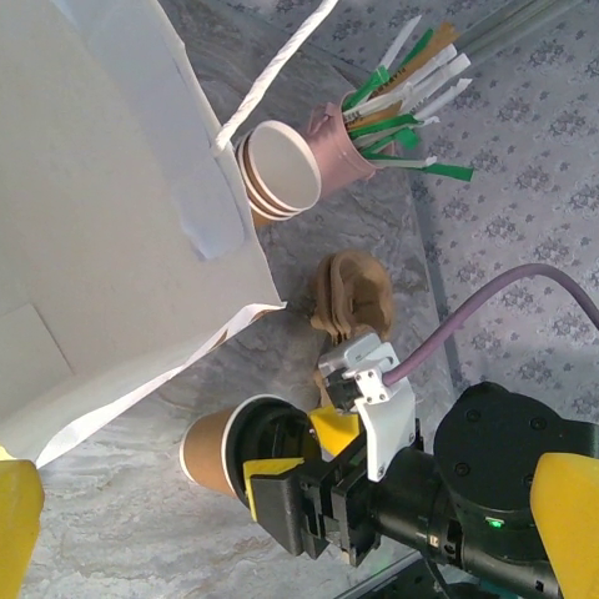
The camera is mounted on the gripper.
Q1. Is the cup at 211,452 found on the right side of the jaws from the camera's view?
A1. no

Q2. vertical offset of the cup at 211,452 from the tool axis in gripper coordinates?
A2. down by 200 millimetres

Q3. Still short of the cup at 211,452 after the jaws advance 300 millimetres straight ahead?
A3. no

